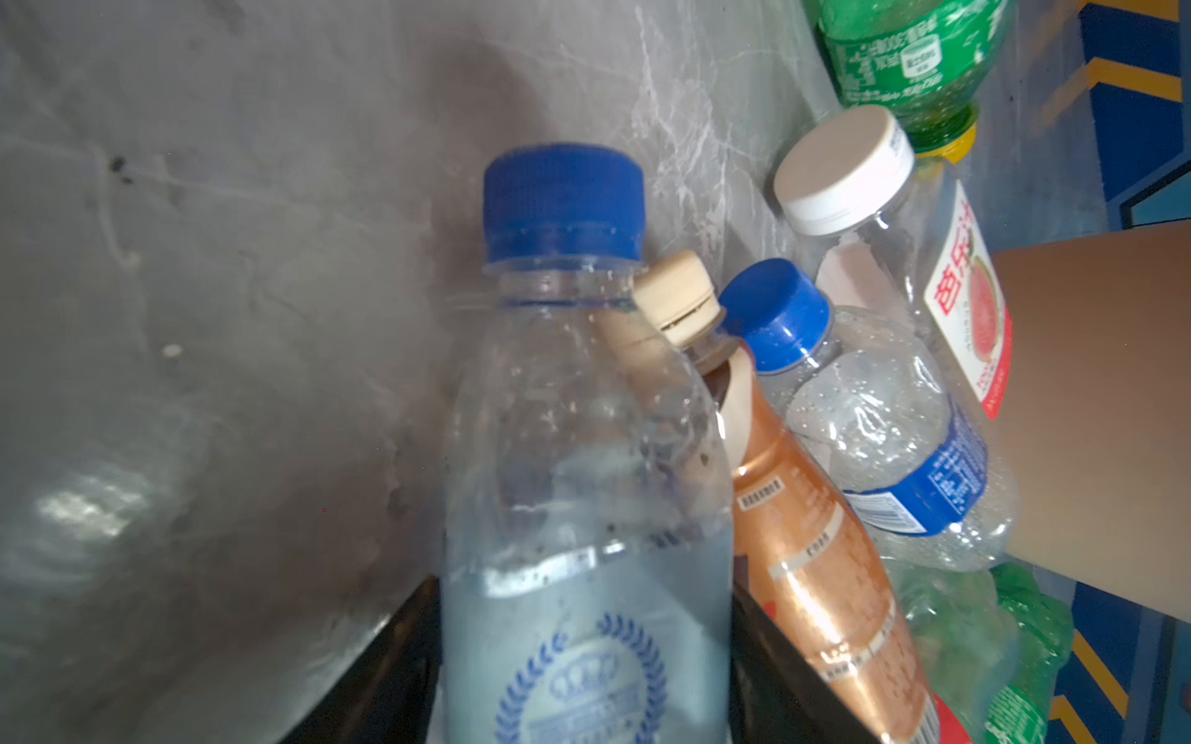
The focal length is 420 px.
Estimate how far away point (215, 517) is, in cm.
8.5
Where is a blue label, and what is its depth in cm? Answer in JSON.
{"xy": [940, 491], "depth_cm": 14.3}
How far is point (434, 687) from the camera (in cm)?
7.4
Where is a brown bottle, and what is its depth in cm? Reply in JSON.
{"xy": [808, 562], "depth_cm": 10.6}
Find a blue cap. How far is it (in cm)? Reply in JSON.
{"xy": [779, 314], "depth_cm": 12.0}
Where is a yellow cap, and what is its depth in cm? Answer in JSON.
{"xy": [672, 290], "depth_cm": 10.2}
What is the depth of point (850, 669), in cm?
10.9
